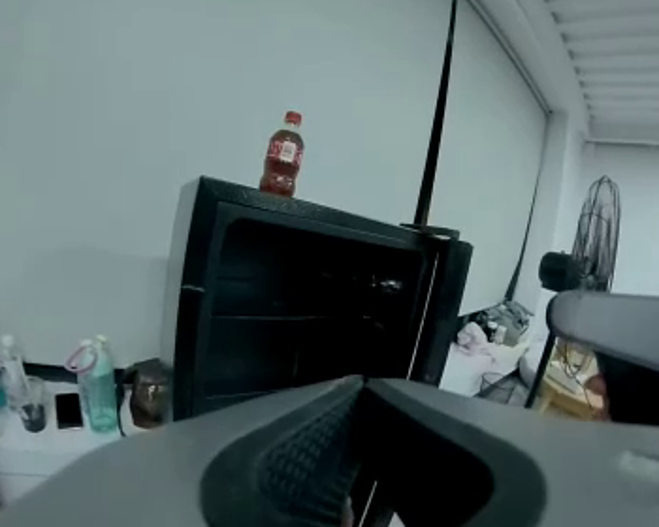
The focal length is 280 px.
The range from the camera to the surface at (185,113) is 68.7 centimetres.
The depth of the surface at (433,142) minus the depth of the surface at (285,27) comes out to 47.6 centimetres.
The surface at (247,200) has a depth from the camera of 28.6 centimetres.
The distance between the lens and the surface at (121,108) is 59.3 centimetres.
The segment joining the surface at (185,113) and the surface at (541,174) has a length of 291.9 centimetres.
